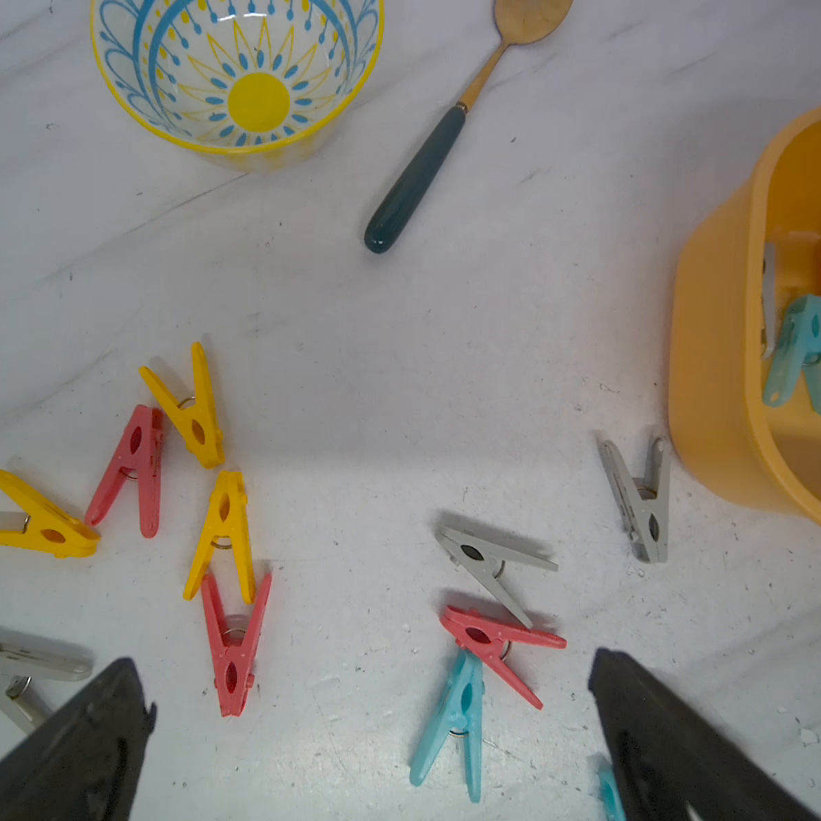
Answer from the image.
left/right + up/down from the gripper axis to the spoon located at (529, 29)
Right by 94 mm; up by 148 mm

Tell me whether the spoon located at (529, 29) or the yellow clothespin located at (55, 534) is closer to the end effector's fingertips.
The yellow clothespin

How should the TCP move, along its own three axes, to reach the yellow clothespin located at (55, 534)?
Left by 133 mm; down by 50 mm; forward by 98 mm

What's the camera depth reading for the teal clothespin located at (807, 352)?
Around 222 mm

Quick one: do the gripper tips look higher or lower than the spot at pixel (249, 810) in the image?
Higher

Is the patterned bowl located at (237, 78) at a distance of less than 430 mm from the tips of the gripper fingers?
Yes

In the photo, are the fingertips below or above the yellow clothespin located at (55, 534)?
Below

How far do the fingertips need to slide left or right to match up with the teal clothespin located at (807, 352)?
Right by 220 mm

